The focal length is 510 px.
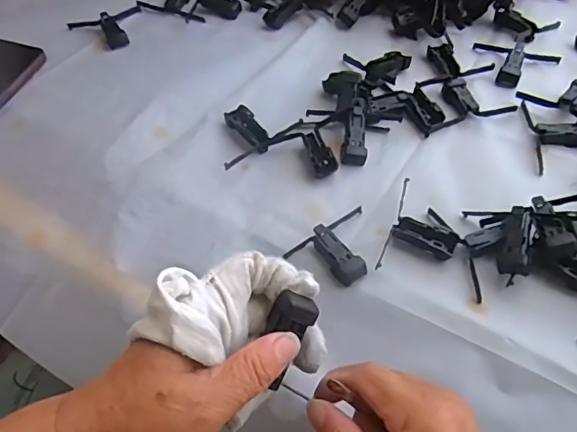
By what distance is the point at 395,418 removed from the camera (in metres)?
0.241

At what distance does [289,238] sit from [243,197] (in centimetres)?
5.4

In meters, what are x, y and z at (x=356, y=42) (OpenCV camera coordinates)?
(0.071, -0.180, 0.527)

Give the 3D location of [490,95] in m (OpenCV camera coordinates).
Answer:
(0.187, -0.111, 0.469)

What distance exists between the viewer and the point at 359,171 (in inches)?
16.94

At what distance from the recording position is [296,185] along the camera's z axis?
1.387 ft

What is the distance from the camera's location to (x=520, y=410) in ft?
1.018

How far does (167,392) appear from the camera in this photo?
22.1 centimetres

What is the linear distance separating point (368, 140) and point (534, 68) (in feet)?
0.639

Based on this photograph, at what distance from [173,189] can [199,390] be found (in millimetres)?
210

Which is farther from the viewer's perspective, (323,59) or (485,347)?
(323,59)

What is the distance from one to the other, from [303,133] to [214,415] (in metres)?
0.272

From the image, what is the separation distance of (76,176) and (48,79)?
0.519 feet

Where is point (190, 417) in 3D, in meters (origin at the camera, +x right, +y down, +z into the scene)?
(-0.042, 0.087, 0.220)

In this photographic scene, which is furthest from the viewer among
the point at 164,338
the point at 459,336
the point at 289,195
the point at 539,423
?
the point at 289,195

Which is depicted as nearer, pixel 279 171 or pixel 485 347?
pixel 485 347

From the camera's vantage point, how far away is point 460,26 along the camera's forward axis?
0.528 meters

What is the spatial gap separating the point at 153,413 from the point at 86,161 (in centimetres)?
24.8

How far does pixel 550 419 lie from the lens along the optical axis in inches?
12.03

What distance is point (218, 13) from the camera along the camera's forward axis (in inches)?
22.00

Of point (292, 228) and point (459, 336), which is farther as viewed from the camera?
point (292, 228)

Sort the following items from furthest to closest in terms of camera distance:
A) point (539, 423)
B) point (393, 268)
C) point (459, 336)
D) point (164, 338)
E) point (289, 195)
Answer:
point (289, 195) > point (393, 268) > point (459, 336) > point (539, 423) > point (164, 338)

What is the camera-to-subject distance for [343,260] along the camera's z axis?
365 millimetres
